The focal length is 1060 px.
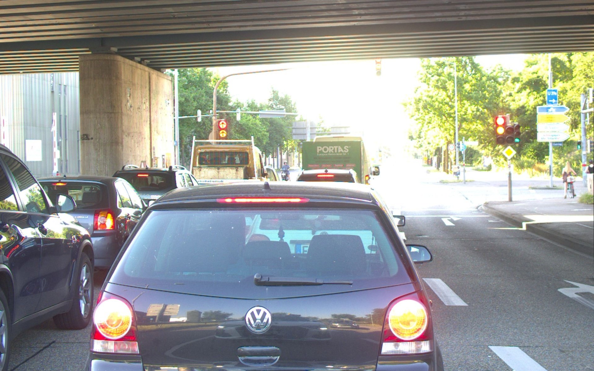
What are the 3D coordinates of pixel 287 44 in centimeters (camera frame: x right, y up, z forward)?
(-21, 408, 3180)

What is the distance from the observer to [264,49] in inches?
1298

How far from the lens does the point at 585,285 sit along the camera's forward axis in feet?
47.4

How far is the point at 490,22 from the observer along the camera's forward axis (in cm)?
2852

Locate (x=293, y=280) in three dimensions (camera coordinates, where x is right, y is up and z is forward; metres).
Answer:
(-0.01, -0.40, 4.36)

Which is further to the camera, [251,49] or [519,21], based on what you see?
[251,49]

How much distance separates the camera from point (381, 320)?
14.2 ft

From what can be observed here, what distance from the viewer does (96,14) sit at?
78.7ft

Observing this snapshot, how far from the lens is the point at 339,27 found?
96.8ft

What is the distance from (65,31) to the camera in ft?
89.5

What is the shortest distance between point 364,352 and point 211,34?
26492 millimetres

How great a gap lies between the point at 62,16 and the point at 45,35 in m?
3.78

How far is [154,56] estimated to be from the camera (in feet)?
111

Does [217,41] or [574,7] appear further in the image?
[217,41]

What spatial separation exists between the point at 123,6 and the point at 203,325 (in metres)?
19.2

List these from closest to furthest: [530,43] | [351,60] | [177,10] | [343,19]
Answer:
[177,10] → [343,19] → [530,43] → [351,60]

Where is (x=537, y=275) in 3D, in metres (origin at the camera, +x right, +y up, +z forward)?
(3.63, -1.39, 15.85)

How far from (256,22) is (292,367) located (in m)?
22.3

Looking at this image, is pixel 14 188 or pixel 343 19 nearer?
pixel 14 188

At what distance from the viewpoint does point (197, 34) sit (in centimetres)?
3039

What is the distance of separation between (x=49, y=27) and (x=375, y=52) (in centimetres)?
1162

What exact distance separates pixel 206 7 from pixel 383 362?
19540 millimetres

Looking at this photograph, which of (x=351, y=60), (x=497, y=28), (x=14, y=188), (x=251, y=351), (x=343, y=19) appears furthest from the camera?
(x=351, y=60)
